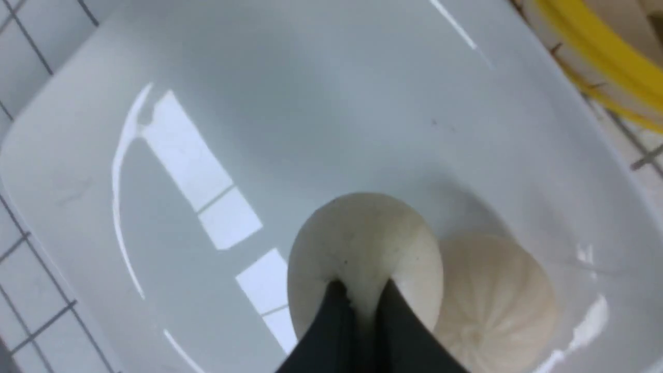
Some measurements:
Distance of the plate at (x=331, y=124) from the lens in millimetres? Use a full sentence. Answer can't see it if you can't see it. From the lens, the plate at (x=331, y=124) is about 202 mm away.
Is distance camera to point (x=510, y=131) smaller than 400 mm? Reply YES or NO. YES
